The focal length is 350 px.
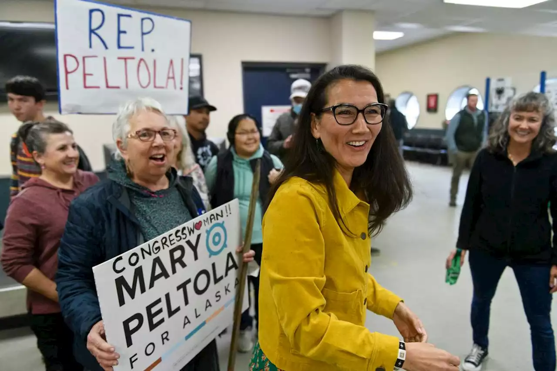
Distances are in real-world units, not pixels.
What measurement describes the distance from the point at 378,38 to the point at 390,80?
10.4 feet

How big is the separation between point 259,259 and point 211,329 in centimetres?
99

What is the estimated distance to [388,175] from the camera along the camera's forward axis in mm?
1095

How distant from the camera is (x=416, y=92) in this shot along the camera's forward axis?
34.5ft

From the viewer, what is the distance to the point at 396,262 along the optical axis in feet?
11.7

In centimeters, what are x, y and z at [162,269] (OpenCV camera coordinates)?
(-38, 27, 114)

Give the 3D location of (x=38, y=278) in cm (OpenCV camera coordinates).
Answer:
(-99, 38, 144)

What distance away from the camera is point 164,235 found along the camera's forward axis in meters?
1.13

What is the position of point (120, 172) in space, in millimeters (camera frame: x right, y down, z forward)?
(-545, -47, 1212)

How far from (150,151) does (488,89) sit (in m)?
5.34

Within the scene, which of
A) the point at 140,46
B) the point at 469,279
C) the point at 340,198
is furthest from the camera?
the point at 469,279

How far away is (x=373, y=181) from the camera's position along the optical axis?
107cm

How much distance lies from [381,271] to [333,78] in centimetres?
281

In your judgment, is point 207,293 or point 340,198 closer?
point 340,198

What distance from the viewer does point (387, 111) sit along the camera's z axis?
102cm

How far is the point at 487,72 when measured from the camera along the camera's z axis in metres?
8.30

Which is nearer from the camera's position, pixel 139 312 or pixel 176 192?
pixel 139 312

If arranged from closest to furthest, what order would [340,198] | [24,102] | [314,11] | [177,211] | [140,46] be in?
[340,198] < [177,211] < [140,46] < [24,102] < [314,11]

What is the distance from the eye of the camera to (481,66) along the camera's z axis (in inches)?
331

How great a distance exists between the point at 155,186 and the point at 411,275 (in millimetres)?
2712

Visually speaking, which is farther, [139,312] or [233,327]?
[233,327]

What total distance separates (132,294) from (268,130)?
4408 mm

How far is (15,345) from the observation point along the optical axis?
2436mm
